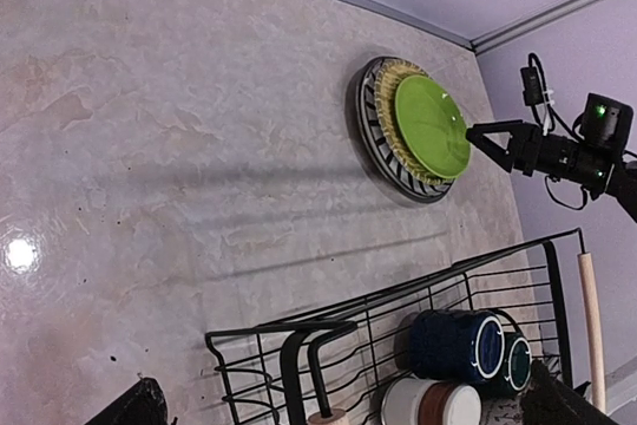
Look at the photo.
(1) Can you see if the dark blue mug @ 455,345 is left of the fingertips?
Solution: Nope.
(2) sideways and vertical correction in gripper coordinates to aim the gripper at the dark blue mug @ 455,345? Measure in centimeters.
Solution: right: 12.6 and down: 23.6
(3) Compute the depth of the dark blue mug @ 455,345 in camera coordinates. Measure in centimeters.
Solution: 41.1
